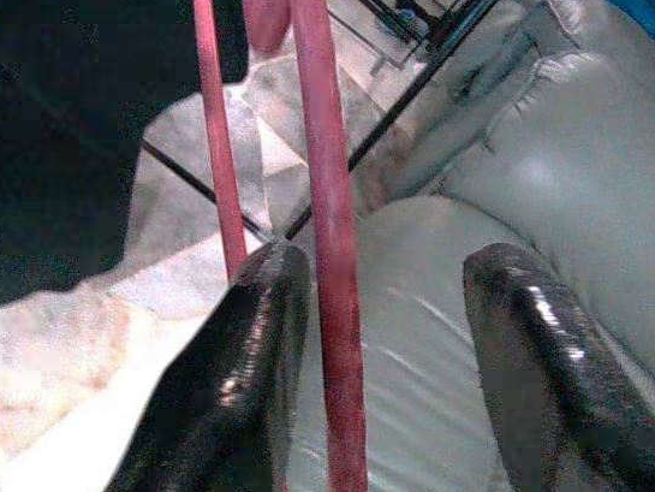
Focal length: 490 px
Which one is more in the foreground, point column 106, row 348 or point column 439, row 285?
point column 439, row 285

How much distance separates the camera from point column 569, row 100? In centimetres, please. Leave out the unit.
50.0

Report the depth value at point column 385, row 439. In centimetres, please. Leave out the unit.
40.3

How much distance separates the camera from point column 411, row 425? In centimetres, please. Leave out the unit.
41.6

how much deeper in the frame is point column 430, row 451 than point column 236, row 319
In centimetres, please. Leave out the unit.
34.5

